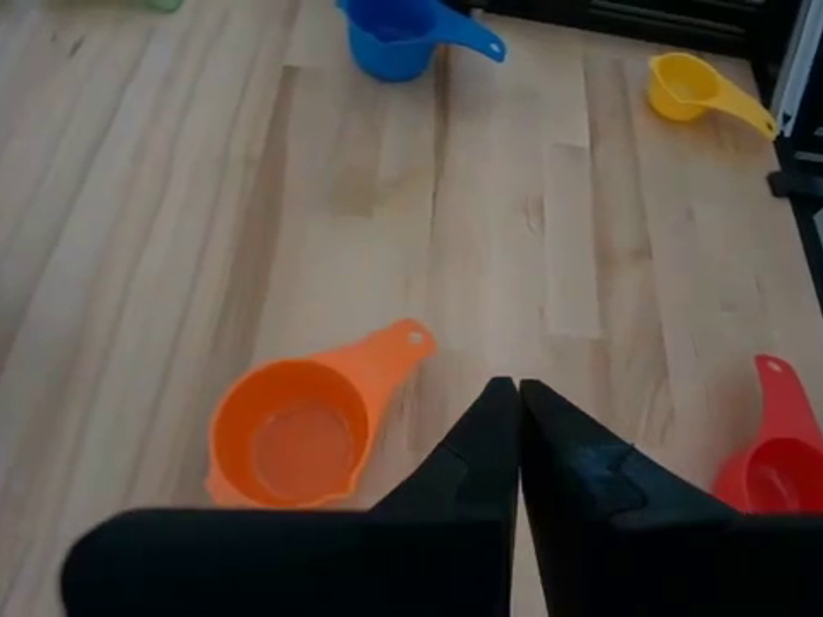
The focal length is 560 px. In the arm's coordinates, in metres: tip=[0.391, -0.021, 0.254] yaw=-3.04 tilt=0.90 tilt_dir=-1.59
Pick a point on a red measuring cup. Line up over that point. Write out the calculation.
Red measuring cup: pixel (782, 479)
Going straight down, the gripper lands at: (425, 569)
Gap right in the picture ≈ 0.240 m
Gap up in the picture ≈ 0.058 m
Picture right, in the arm's axes = (cos(yaw), sin(yaw)) = (cos(-3.04), sin(-3.04)) = (-0.995, -0.101)
Picture up, in the arm's axes = (-sin(yaw), cos(yaw)) = (0.101, -0.995)
Move = gap right · picture right + gap up · picture up = 0.240 · (-0.995, -0.101) + 0.058 · (0.101, -0.995) = (-0.233, -0.082) m
New position = tip + move = (0.391, -0.021) + (-0.233, -0.082) = (0.158, -0.103) m
Length of the move = √((-0.233)² + (-0.082)²) = 0.247 m
Lined up before moving (within 0.02 m)? 0.247 ≥ 0.02, so no
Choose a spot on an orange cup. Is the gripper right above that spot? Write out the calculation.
Orange cup: pixel (302, 410)
Going straight down, the gripper lands at: (425, 569)
Gap right in the picture ≈ -0.083 m
Gap up in the picture ≈ 0.090 m
Picture right, in the arm's axes = (cos(yaw), sin(yaw)) = (cos(-3.04), sin(-3.04)) = (-0.995, -0.101)
Picture up, in the arm's axes = (-sin(yaw), cos(yaw)) = (0.101, -0.995)
Move = gap right · picture right + gap up · picture up = -0.083 · (-0.995, -0.101) + 0.090 · (0.101, -0.995) = (0.092, -0.081) m
New position = tip + move = (0.391, -0.021) + (0.092, -0.081) = (0.483, -0.102) m
Length of the move = √(0.092² + (-0.081)²) = 0.123 m
Lined up (within 0.02 m)? 0.123 ≥ 0.02, so no
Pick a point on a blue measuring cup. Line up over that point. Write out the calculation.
Blue measuring cup: pixel (390, 43)
Going straight down, the gripper lands at: (425, 569)
Gap right in the picture ≈ -0.053 m
Gap up in the picture ≈ 0.382 m
Picture right, in the arm's axes = (cos(yaw), sin(yaw)) = (cos(-3.04), sin(-3.04)) = (-0.995, -0.101)
Picture up, in the arm's axes = (-sin(yaw), cos(yaw)) = (0.101, -0.995)
Move = gap right · picture right + gap up · picture up = -0.053 · (-0.995, -0.101) + 0.382 · (0.101, -0.995) = (0.091, -0.375) m
New position = tip + move = (0.391, -0.021) + (0.091, -0.375) = (0.482, -0.396) m
Length of the move = √(0.091² + (-0.375)²) = 0.386 m
Lined up before moving (within 0.02 m)? 0.386 ≥ 0.02, so no
